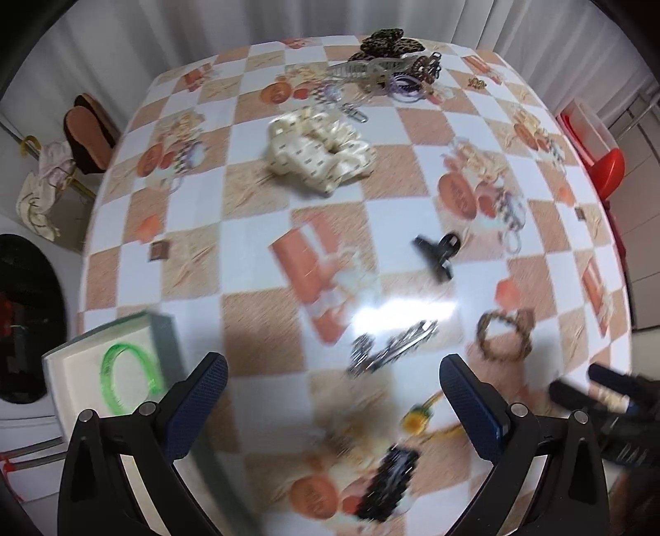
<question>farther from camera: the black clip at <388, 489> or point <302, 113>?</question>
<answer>Probably point <302, 113>.</answer>
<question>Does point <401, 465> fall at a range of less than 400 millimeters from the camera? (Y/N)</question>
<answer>Y</answer>
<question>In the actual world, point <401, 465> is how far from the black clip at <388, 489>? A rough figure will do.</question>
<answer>Looks like 24 millimeters.</answer>
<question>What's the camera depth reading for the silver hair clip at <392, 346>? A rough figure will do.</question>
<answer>Looks like 186 millimeters.</answer>
